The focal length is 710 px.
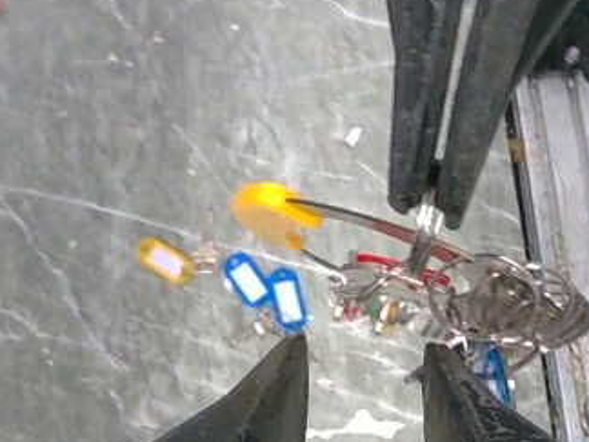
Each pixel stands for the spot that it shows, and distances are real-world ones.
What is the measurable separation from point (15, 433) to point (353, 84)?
0.370m

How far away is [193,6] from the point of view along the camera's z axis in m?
0.636

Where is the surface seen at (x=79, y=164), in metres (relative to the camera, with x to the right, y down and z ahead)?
(-0.173, -0.045, 0.602)

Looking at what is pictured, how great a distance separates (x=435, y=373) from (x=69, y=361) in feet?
1.507

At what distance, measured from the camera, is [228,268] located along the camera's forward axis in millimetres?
546

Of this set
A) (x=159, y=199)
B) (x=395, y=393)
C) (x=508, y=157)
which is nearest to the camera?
(x=395, y=393)

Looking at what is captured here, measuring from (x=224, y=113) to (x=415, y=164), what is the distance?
485 millimetres

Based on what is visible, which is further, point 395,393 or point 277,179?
point 277,179

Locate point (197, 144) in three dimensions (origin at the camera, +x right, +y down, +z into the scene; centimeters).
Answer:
(-7.7, -6.1, 58.9)

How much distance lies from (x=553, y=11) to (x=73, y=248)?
49.6 cm

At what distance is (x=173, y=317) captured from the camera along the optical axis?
21.38 inches

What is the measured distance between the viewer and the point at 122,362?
0.538m

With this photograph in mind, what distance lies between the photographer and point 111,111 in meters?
0.614

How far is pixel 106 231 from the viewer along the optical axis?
0.577m

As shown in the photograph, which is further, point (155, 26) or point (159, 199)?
point (155, 26)

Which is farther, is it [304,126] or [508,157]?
[304,126]

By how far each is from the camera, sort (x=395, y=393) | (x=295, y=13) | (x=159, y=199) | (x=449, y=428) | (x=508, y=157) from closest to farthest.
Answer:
(x=449, y=428) → (x=395, y=393) → (x=508, y=157) → (x=159, y=199) → (x=295, y=13)

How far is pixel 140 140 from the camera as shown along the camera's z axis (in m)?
0.600

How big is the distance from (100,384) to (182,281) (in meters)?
0.096

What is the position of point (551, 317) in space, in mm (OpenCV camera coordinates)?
(57, 21, 153)

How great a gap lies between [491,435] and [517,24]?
0.199 ft

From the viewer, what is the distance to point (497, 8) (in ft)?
0.346

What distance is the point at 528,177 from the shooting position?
21.08 inches
